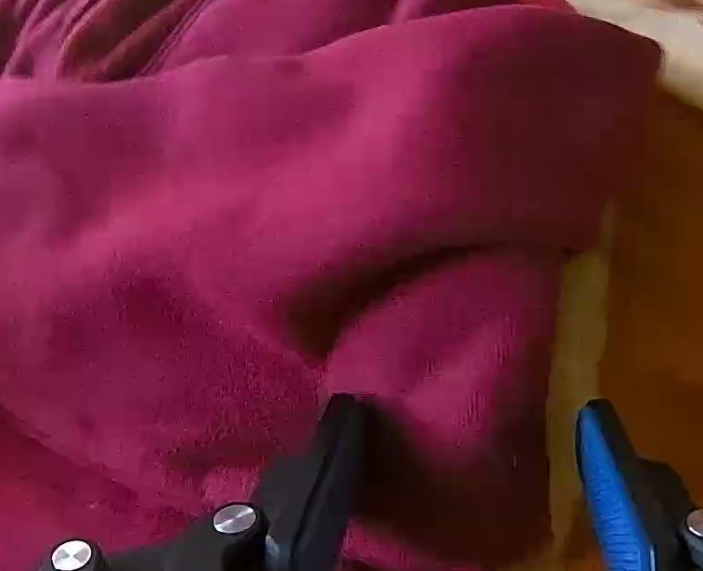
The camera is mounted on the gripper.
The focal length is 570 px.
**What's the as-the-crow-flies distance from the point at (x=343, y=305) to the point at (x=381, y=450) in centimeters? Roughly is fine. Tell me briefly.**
approx 3 centimeters

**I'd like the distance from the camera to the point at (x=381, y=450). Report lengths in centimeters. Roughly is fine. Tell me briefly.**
Depth: 11 centimeters.

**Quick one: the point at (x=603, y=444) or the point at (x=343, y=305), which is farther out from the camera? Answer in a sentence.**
My answer is the point at (x=343, y=305).

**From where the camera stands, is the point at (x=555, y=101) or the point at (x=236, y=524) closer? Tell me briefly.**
The point at (x=236, y=524), I think.

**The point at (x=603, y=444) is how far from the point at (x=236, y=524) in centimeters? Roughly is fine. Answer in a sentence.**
My estimate is 6 centimeters.

